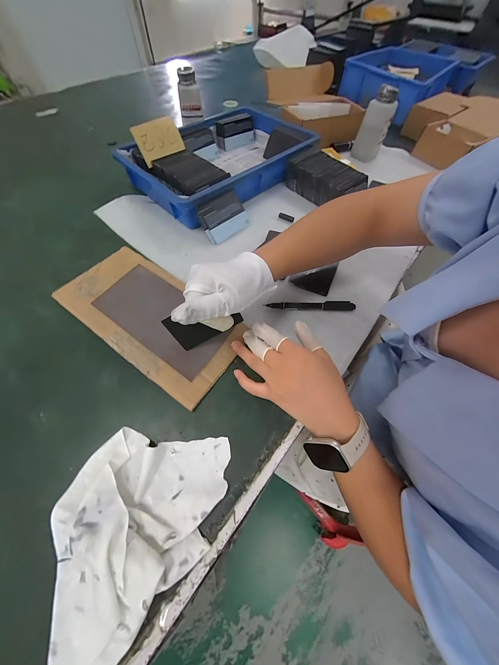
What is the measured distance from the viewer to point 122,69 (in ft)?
5.172

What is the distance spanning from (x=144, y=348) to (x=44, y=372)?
0.126 metres

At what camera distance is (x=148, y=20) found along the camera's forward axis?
1318 mm

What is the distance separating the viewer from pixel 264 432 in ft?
0.858

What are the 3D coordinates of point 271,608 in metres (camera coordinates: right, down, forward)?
(0.070, 0.856, 0.709)

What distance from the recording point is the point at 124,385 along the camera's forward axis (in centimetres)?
27.6

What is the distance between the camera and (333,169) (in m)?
0.444

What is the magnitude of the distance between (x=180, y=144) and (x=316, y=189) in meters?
0.288

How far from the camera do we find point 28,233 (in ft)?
1.295

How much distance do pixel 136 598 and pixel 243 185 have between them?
21.62 inches

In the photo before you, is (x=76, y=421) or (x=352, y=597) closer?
(x=76, y=421)

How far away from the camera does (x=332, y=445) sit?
0.225m

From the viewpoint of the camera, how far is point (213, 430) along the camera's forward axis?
261 mm

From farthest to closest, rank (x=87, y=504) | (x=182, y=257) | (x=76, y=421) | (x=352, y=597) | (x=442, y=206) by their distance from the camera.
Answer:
(x=352, y=597), (x=182, y=257), (x=76, y=421), (x=442, y=206), (x=87, y=504)

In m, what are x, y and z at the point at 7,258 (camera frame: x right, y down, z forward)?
(-0.389, -0.120, 0.367)

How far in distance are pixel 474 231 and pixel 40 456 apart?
0.489 metres

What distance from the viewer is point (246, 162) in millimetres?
536

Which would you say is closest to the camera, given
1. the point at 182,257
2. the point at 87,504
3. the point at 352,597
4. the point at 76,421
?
the point at 87,504

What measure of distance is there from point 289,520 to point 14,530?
868 mm

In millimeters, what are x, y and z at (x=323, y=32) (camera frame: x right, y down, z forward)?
(307, -1235, 941)

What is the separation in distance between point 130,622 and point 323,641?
0.915m

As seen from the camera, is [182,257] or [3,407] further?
[182,257]
